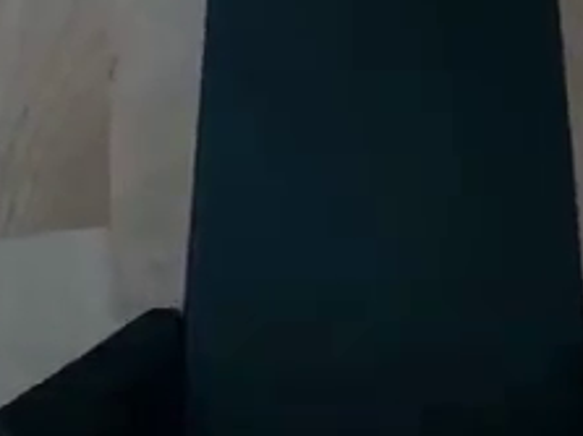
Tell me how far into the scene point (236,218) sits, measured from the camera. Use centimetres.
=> 9.7 centimetres.
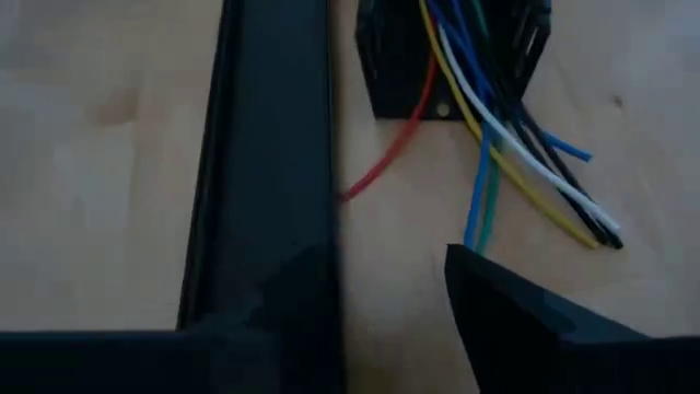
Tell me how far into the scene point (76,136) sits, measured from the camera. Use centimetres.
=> 17.5 centimetres.
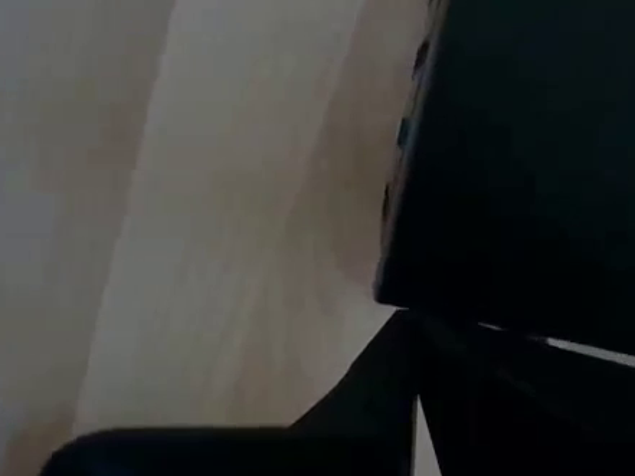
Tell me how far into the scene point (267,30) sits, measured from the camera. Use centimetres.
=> 11.9 centimetres.
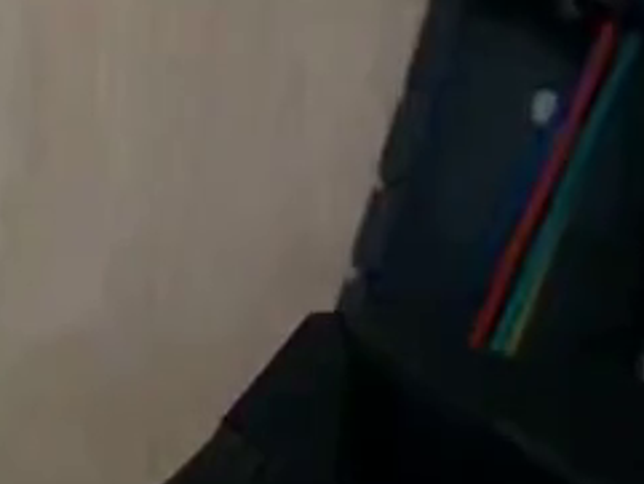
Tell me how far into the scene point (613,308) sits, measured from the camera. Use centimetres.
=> 15.7 centimetres.
